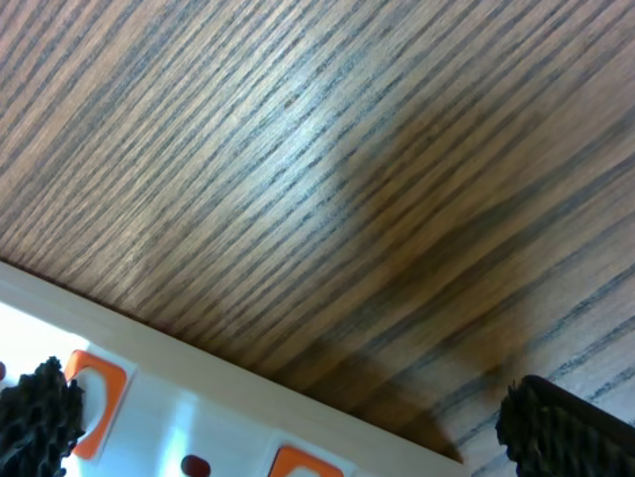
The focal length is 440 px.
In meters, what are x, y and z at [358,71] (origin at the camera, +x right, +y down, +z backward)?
(0.009, -0.037, -0.098)

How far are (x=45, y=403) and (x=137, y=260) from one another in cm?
4.4

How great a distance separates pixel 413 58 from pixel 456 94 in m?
0.012

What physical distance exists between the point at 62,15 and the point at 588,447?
0.146 meters

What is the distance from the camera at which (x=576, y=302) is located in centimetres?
9.9

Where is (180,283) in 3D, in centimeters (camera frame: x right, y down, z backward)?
(-3.6, 1.2, -11.5)

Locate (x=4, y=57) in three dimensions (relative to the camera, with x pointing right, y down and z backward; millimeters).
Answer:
(-83, -48, -112)

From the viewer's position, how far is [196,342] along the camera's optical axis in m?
0.117

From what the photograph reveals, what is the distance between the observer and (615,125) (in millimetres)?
92

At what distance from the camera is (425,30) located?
94 millimetres

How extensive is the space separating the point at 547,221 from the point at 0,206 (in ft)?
0.465

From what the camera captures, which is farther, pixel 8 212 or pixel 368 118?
pixel 8 212

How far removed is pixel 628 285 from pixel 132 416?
0.113 metres

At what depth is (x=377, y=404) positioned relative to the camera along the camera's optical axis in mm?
111

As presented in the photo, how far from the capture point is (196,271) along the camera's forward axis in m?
0.113

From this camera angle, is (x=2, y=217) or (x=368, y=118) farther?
(x=2, y=217)

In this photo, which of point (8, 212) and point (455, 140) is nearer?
point (455, 140)

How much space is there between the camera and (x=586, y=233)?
0.096m

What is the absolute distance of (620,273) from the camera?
0.317ft

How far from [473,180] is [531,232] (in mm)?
17

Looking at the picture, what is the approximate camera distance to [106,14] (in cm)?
10.5
